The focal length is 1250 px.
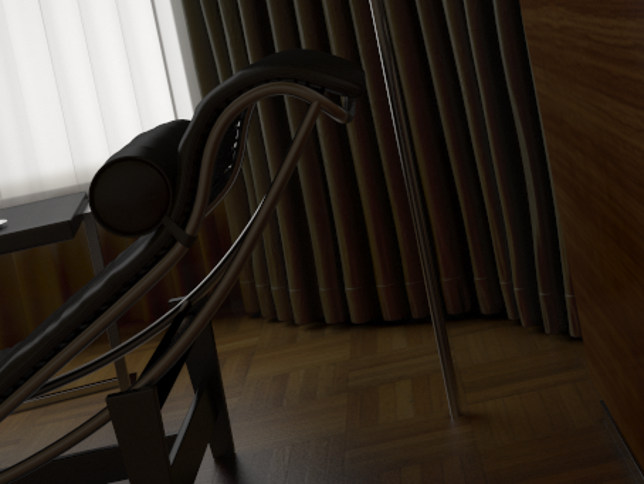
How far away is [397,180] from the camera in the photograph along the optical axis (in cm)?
327

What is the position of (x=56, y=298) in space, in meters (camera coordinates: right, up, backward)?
(-0.78, -0.16, -3.92)

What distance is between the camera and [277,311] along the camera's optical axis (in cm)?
365

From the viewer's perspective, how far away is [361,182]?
131 inches

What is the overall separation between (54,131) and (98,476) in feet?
5.55

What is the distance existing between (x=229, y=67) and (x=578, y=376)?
57.4 inches

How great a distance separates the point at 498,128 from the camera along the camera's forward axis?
295 centimetres

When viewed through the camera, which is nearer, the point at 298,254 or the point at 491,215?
the point at 491,215

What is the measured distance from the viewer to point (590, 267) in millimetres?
2049

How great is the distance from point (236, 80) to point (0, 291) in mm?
2155

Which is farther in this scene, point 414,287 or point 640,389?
point 414,287

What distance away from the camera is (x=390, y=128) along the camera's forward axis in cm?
324

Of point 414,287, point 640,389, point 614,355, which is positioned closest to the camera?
point 640,389

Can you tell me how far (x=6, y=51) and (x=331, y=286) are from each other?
1.21m

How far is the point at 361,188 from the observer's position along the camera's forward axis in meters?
3.33

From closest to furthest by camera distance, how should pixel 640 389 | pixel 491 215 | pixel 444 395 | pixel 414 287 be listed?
pixel 640 389 < pixel 444 395 < pixel 491 215 < pixel 414 287

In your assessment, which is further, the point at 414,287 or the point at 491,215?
the point at 414,287

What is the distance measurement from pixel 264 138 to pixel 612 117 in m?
2.01

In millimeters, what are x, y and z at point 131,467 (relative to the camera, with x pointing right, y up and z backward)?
(-290, -343, -2067)

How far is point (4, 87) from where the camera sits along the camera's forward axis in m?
3.82

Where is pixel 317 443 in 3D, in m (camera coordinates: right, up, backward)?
(-0.01, -0.40, -2.66)

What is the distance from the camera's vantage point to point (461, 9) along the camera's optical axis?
2979 mm

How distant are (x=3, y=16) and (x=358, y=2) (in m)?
1.18
